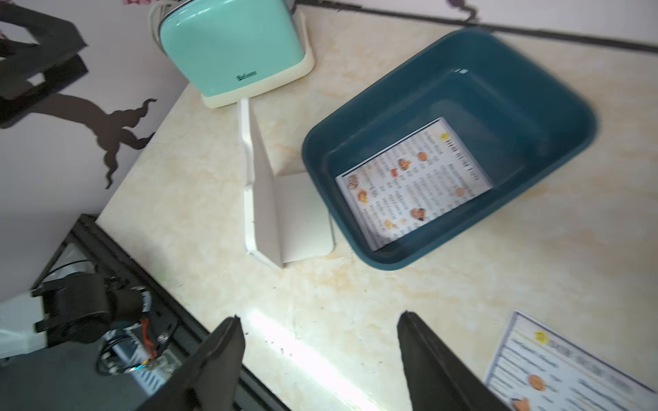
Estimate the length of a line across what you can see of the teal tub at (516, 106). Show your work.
Actual span ≈ 25.5 cm
Edge pixels: (390, 71), (489, 215)
Span in pixels = √((489 − 390)² + (215 − 71)²) = 175 px
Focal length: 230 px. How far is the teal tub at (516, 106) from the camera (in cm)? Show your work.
Depth = focal length × actual span / span in pixels = 230 × 25.5 / 175 = 33.5 cm
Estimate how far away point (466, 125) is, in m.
0.395
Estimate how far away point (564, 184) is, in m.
0.339
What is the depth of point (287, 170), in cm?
46.7
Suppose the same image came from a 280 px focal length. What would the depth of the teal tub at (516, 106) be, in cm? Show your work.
Depth = focal length × actual span / span in pixels = 280 × 25.5 / 175 = 40.8 cm
